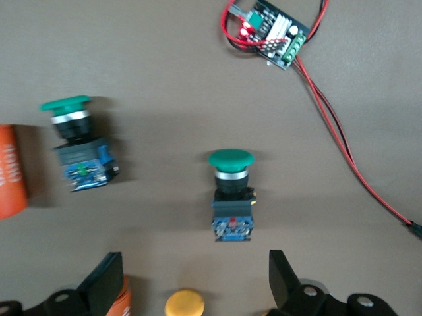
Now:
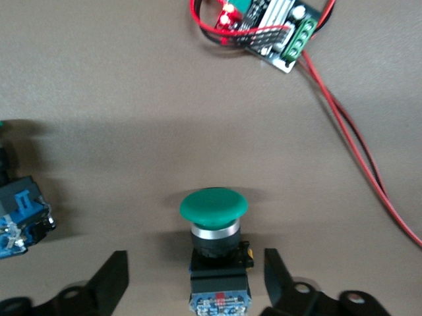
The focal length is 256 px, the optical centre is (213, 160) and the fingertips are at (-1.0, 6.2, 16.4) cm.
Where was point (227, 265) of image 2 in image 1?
[238, 199]
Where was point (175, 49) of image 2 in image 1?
[208, 50]
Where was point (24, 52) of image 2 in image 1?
[105, 50]
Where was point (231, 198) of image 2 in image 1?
[243, 154]
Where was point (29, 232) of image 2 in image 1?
[107, 172]
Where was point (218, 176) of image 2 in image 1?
[234, 141]
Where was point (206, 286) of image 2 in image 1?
[223, 212]
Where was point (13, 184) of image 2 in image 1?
[97, 140]
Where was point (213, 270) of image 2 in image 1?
[228, 202]
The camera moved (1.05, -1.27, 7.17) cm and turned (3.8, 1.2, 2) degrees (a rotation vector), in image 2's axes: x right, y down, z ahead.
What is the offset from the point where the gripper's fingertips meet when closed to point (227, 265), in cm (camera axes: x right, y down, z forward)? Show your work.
Match in image 1: (238, 199)
Lens distortion: small
Corrected for the turn = (238, 199) rotated by (-3.8, -1.2, -2) degrees = (235, 216)
Disparity in y = 216 - 265 = -49 px
Pixels from centre = 216 - 160 = 56 px
Depth = (focal length · move down - pixels from centre · move ahead) / disparity = (256 · (-1.27) - 56 · 7.17) / (-49) = (-325.12 - 401.52) / (-49) = -726.64 / (-49) = 14.8 cm
Right of the camera = (x - centre x) · depth / focal length = (227 - 213) · 14.8 / 256 = 0.8 cm
Down from the camera = (y - centre y) · depth / focal length = (265 - 160) · 14.8 / 256 = 6.1 cm
Offset = (right, down, depth) - fingertips = (0.8, 6.1, 14.8) - (-1.0, 6.2, 16.4) = (1.8, -0.1, -1.6) cm
Between the fingers? yes
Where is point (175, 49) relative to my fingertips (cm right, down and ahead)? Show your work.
Match in image 1: (208, 50)
Lens distortion: small
Corrected for the turn = (208, 50) rotated by (-3.8, -1.2, -2) degrees = (199, 70)
Disparity in x = 199 - 175 = 24 px
Pixels from centre = 199 - 213 = -14 px
Depth = (focal length · move right - pixels from centre · move ahead) / disparity = (256 · 1.05 - (-14) · 7.17) / 24 = (268.8 - (-100.38)) / 24 = 369.18 / 24 = 15.4 cm
Right of the camera = (x - centre x) · depth / focal length = (175 - 213) · 15.4 / 256 = -2.3 cm
Down from the camera = (y - centre y) · depth / focal length = (49 - 160) · 15.4 / 256 = -6.7 cm
Offset = (right, down, depth) - fingertips = (-2.3, -6.7, 15.4) - (-1.0, 6.2, 16.4) = (-1.3, -12.9, -1.0) cm
Between the fingers? no
